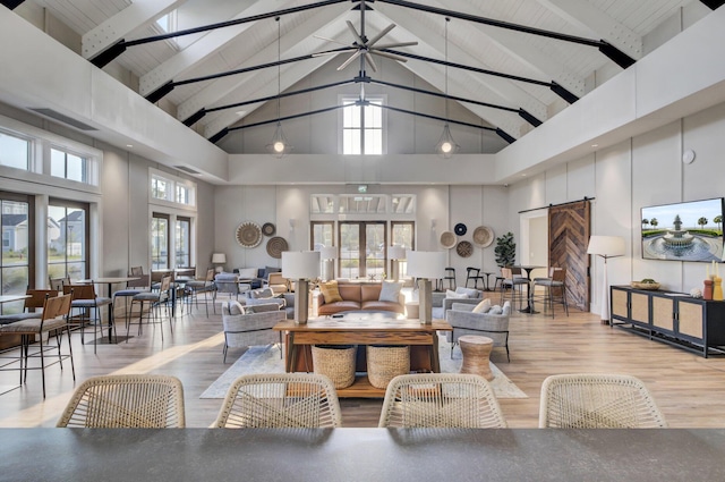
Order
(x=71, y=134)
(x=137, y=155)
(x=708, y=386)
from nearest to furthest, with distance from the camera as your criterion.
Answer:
1. (x=708, y=386)
2. (x=71, y=134)
3. (x=137, y=155)

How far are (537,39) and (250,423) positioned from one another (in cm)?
859

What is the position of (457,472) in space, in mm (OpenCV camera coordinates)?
(245, 600, 1084)

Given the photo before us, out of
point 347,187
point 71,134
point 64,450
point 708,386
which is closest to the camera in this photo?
point 64,450

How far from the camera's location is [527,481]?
1041mm

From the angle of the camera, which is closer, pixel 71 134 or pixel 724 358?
pixel 724 358

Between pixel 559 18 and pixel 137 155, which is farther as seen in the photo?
pixel 137 155

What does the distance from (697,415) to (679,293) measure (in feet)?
10.4

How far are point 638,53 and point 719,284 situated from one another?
344 cm

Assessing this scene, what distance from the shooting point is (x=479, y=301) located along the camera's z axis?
6.16 meters

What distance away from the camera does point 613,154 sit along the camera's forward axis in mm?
7867

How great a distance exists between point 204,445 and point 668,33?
7552 mm

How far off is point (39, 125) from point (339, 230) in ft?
27.0

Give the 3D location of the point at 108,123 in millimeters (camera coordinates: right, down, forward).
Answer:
(-3946, -1828, 6480)

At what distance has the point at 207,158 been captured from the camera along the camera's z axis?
1084 cm

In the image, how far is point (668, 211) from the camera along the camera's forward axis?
20.7 ft

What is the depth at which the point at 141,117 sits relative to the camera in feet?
24.5

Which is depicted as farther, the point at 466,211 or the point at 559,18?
the point at 466,211

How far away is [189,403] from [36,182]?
15.0 ft

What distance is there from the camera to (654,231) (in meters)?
6.63

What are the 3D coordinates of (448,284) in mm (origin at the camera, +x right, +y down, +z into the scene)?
(2727, 1373, 13320)

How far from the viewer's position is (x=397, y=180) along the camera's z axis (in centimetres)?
1249

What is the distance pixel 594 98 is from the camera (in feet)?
23.4
